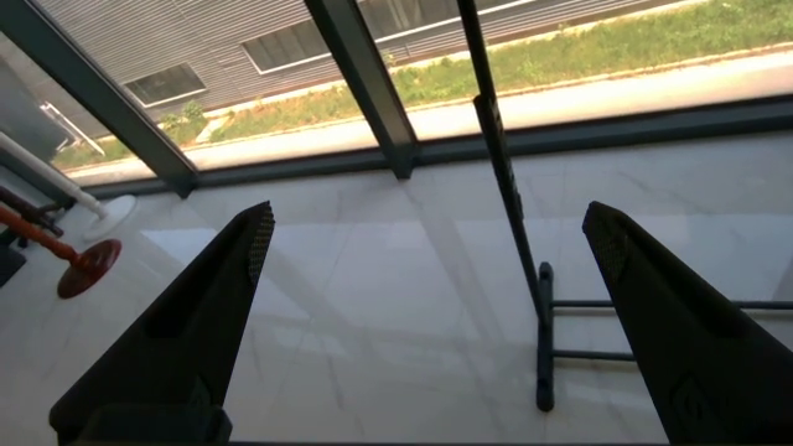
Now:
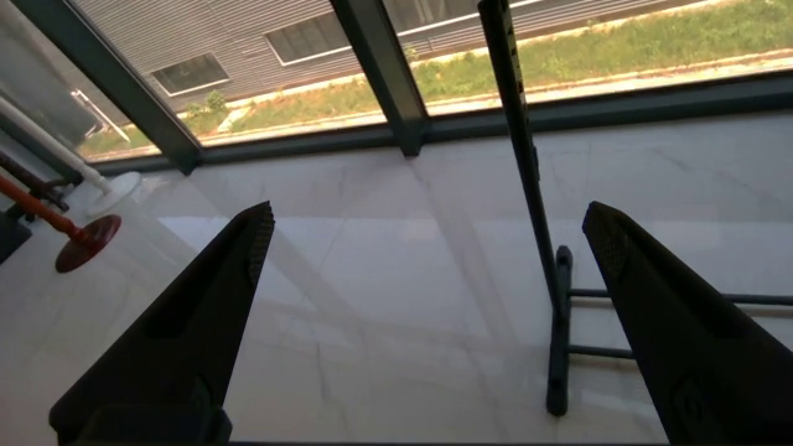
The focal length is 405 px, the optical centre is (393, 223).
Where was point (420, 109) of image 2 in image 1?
[409, 132]
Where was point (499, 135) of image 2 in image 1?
[484, 158]
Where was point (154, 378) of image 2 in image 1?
on the gripper
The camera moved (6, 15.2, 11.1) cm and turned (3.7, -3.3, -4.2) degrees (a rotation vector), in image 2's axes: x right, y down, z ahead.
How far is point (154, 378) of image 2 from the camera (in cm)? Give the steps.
Same point in image 1: it moves with the camera, so can't triangulate
Depth: about 13.6 cm
